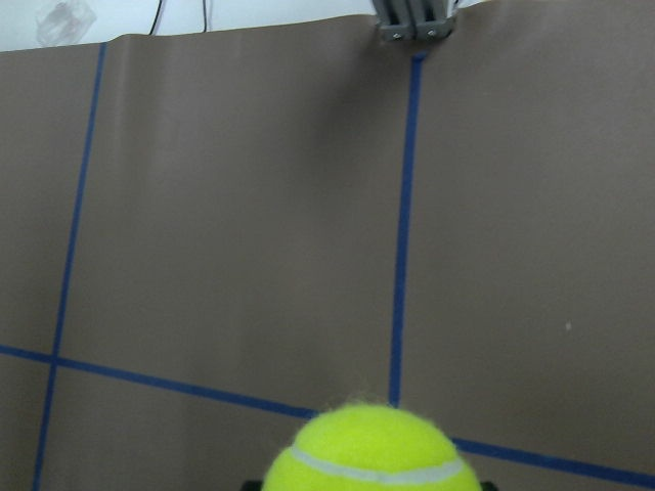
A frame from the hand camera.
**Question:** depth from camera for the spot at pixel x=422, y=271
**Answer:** The spot at pixel x=422, y=271 lies at roughly 429 mm from the camera.

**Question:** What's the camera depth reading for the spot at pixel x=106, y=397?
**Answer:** By my estimate, the spot at pixel x=106, y=397 is 524 mm from the camera.

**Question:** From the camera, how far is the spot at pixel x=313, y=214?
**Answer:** From where the picture was taken, the spot at pixel x=313, y=214 is about 472 mm away.

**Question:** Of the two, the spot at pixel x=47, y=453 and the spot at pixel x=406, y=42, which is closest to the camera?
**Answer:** Of the spot at pixel x=406, y=42 and the spot at pixel x=47, y=453, the one nearer the lens is the spot at pixel x=406, y=42.

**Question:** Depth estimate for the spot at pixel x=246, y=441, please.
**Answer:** The estimated depth of the spot at pixel x=246, y=441 from the camera is 462 mm.

